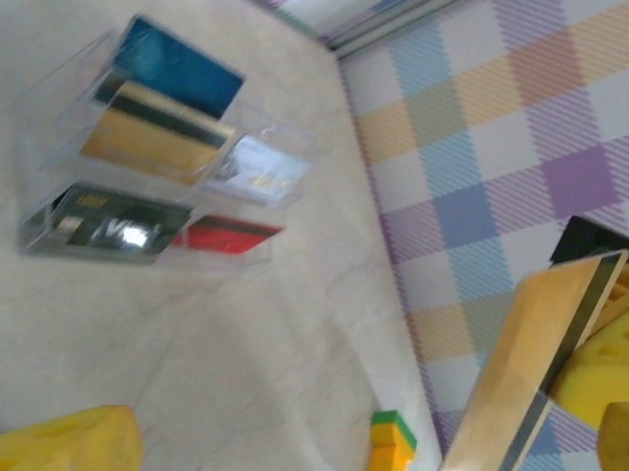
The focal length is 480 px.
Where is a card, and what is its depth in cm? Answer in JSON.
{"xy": [154, 58], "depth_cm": 27.4}
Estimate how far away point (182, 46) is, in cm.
28.2
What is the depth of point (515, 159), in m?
0.728
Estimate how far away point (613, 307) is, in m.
0.150
